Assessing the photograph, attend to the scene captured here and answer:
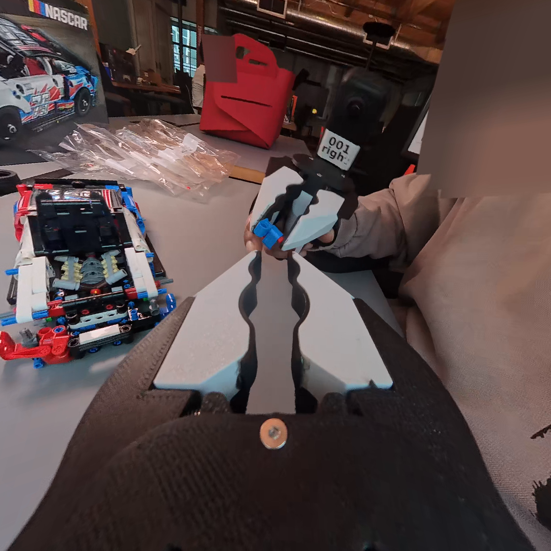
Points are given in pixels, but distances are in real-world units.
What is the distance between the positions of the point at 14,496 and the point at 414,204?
0.462 m

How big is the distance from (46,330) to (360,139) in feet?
1.025

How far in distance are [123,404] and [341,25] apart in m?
7.174

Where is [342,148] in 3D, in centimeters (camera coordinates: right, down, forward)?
(7.0, -13.3, 24.2)

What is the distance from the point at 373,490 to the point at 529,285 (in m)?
0.234

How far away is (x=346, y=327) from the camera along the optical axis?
82mm

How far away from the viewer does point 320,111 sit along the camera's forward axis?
4995mm

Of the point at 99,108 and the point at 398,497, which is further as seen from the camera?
the point at 99,108

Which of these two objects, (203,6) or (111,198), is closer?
(111,198)

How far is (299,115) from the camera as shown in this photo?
395.5 centimetres

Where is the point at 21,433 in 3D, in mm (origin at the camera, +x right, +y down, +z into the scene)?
(-154, 96, 140)

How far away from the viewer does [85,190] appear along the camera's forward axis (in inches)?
10.45

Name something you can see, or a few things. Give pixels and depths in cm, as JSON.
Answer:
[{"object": "race car model", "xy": [80, 268], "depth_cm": 21.9}, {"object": "desk", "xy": [190, 226], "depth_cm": 38.8}]

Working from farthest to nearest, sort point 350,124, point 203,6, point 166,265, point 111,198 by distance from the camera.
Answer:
point 203,6, point 166,265, point 111,198, point 350,124

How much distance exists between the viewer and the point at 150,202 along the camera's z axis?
0.427 metres

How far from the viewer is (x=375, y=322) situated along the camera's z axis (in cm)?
8.4

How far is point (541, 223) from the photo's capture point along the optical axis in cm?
19.1

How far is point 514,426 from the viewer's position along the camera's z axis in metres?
0.162
